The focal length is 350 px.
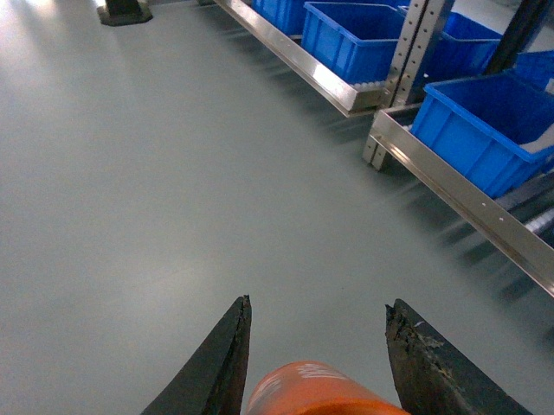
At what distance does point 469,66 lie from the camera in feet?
5.165

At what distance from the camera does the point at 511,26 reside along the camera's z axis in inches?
55.75

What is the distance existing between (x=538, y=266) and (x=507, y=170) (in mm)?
261

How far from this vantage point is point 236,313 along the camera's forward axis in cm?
9.0

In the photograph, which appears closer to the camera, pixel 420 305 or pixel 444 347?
pixel 444 347

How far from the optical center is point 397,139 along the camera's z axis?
114.1 centimetres

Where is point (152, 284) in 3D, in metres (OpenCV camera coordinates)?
(-0.414, 0.221, 1.114)

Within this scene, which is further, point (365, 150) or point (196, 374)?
point (365, 150)

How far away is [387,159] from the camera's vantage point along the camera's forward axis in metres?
1.472

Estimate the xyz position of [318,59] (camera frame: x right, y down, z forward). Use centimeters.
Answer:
(14.8, -64.1, 140.4)

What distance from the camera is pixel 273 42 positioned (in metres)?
1.578

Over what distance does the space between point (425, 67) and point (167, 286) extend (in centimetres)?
111.5

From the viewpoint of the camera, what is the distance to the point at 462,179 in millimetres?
987

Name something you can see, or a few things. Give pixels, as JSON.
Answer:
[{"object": "orange cap", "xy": [316, 393]}]

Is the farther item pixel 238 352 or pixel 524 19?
pixel 524 19

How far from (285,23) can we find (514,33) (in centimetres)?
96.1

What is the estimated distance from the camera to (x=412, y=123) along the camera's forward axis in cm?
119.2

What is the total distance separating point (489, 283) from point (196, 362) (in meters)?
1.372
